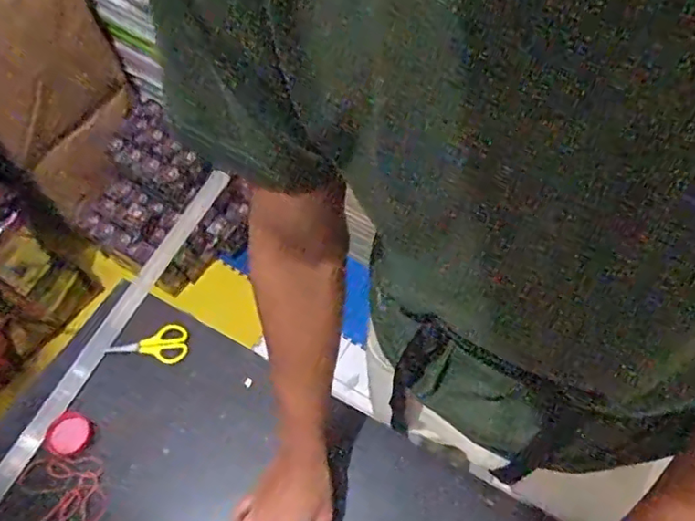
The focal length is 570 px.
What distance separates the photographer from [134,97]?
1.564 m

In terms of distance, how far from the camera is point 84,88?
1564 mm

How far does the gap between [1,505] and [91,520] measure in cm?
11.2

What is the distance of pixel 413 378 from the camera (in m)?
0.496

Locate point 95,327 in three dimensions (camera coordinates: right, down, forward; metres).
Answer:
(-0.341, 0.098, 0.779)

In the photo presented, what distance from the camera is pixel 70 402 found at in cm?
72.6

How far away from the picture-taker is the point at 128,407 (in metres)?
0.725

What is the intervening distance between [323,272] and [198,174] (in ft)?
3.776

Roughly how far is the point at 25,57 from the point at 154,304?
894 millimetres

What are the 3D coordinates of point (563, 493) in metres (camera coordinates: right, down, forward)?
(0.244, 0.266, 0.600)

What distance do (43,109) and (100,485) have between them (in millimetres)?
1054

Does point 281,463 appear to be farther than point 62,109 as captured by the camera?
No

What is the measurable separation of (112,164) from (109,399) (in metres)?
0.968

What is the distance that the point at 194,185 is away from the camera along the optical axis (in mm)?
1557

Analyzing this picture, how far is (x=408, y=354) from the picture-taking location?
0.485m

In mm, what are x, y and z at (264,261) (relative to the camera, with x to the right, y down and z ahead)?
(-71, 5, 496)

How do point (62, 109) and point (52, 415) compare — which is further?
point (62, 109)

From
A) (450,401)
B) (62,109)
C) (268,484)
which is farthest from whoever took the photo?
(62,109)

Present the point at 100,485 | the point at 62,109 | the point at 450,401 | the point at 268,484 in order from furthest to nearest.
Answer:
1. the point at 62,109
2. the point at 100,485
3. the point at 268,484
4. the point at 450,401

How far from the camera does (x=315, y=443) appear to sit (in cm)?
59.1

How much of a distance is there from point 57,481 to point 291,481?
0.995ft

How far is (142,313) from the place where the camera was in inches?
30.89
